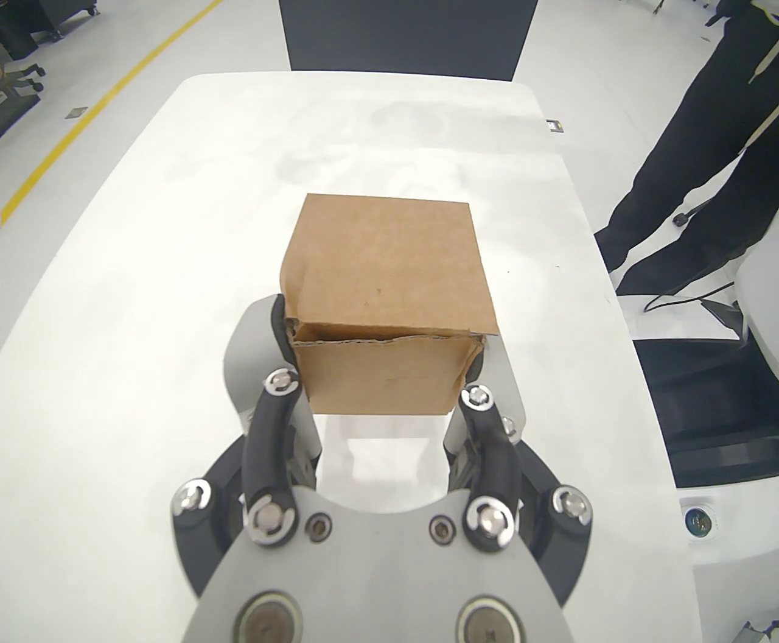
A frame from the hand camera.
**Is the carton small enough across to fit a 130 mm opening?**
yes

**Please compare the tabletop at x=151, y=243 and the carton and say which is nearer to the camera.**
the carton

